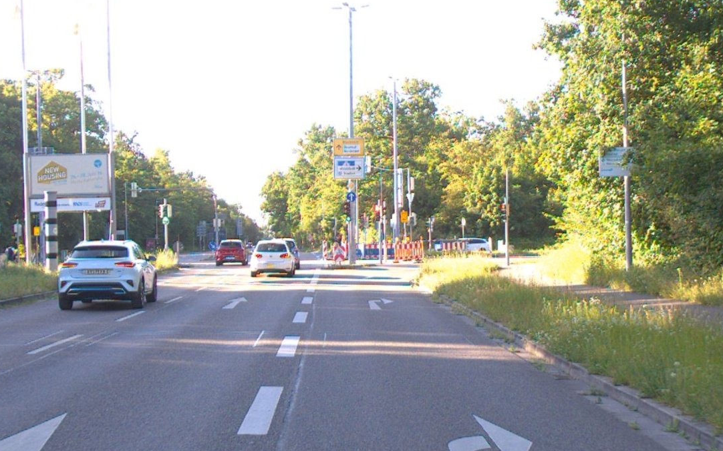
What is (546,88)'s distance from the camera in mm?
33342

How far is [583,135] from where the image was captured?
32.5m

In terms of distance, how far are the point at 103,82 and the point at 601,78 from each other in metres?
21.0

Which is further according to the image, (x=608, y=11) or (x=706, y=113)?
(x=608, y=11)

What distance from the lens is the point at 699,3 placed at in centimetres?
2678

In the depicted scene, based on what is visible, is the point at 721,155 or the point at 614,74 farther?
the point at 614,74

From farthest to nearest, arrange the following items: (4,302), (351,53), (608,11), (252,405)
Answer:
(351,53) > (608,11) > (4,302) > (252,405)

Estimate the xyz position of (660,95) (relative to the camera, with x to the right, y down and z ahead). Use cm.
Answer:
(787, -328, 2827)

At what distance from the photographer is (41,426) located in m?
9.19

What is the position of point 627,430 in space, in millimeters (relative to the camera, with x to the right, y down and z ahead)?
(2252, 1652, 9035)

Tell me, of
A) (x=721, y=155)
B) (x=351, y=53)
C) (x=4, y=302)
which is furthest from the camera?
(x=351, y=53)

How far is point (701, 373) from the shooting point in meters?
9.70

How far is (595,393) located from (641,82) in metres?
21.5

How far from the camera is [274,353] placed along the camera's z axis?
49.6 feet

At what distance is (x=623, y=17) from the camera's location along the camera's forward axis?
2841cm

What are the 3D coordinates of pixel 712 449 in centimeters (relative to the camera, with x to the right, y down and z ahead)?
(268, 163, 815)

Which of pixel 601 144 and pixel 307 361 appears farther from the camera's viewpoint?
pixel 601 144

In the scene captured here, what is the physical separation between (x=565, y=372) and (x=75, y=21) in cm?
3572

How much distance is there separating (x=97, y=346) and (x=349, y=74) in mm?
47975

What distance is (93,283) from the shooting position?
23.0 m

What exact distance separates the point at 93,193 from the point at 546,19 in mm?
18556

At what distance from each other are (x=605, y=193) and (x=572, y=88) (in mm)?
4645

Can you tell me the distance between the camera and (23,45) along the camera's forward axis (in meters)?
41.9
